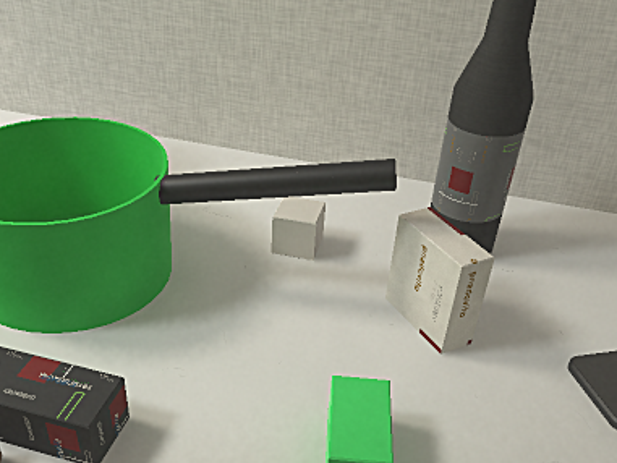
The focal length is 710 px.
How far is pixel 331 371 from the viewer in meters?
0.491

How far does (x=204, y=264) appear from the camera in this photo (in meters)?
0.591

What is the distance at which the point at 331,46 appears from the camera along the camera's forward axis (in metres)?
0.692

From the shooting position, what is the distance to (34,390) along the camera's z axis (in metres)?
0.407

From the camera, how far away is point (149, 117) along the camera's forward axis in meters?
0.783

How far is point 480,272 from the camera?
485 millimetres

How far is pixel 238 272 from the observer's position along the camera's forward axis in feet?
1.918
